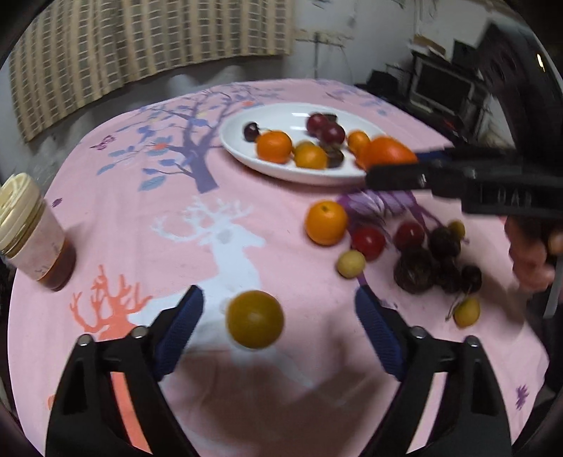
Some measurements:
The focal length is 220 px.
What's the range from the camera to the pink printed tablecloth seen at (148, 218)?
A) 20.5 cm B) 42.3 cm C) 14.2 cm D) 29.4 cm
A
From where the camera stands, is the point at (359, 308) or the point at (395, 325) closer?
A) the point at (395, 325) B) the point at (359, 308)
A
Can you tell me which is farther away, the yellow-green round fruit seen at (254, 319) or the point at (159, 173)?
A) the point at (159, 173) B) the yellow-green round fruit seen at (254, 319)
A
